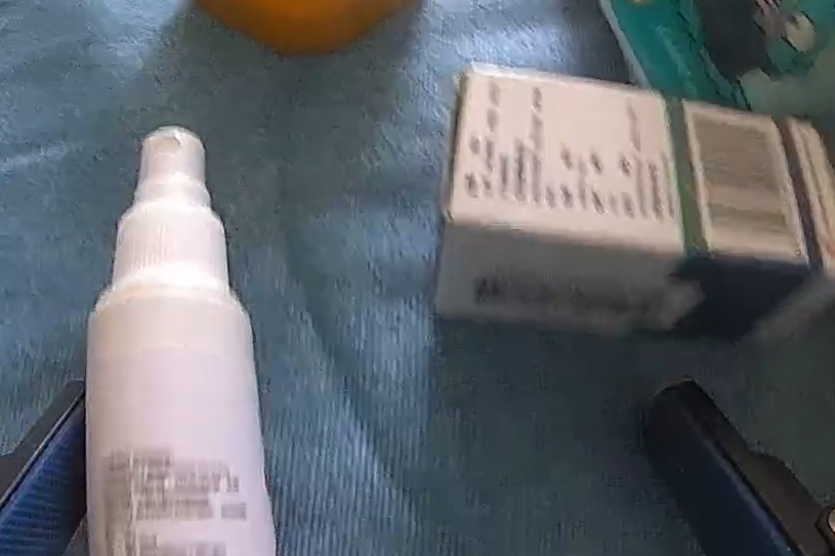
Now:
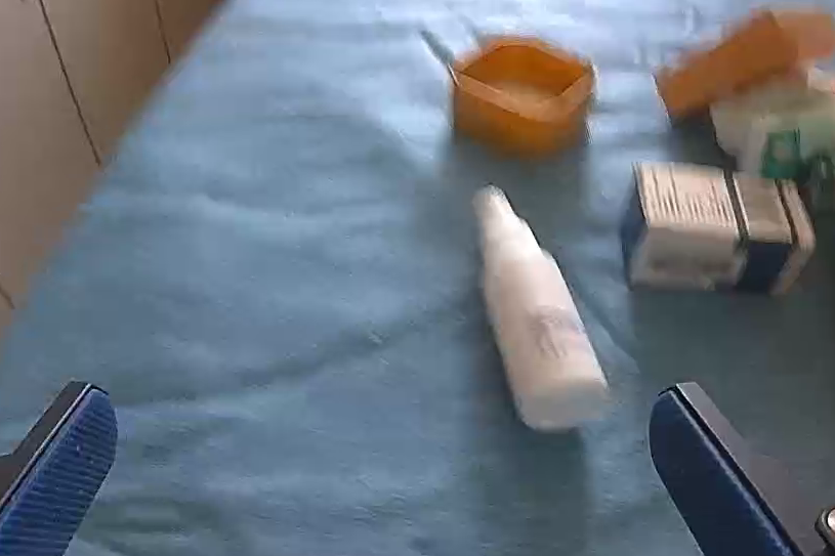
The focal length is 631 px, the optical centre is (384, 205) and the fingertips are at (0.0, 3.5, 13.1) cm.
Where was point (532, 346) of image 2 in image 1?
[103, 542]
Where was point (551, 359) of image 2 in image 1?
out of view
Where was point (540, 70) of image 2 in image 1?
out of view
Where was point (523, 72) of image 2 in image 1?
out of view
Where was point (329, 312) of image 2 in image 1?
out of view
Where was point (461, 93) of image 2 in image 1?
out of view
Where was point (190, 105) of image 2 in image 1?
out of view
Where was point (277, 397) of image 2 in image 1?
out of view
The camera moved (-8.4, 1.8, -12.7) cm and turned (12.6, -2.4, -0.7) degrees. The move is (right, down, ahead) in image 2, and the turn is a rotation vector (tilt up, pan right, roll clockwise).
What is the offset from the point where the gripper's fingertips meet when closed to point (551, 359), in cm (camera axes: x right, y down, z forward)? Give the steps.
Same point in image 1: out of view, so can't triangulate
Depth: about 18.5 cm
Right of the camera: about 5.1 cm
Down from the camera: about 4.8 cm
From the fingertips = (right, down, depth) - fingertips = (5.1, 4.8, 18.5) - (0.0, 3.5, 13.1) = (5.1, 1.3, 5.4) cm
Between the fingers? no
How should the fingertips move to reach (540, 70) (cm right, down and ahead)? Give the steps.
Same point in image 1: out of view, so can't triangulate
Depth: about 32.6 cm
Right of the camera: about 8.3 cm
Down from the camera: about -7.2 cm
From the fingertips = (right, down, depth) - fingertips = (8.3, -7.2, 32.6) - (0.0, 3.5, 13.1) = (8.3, -10.7, 19.5) cm
Between the fingers? no
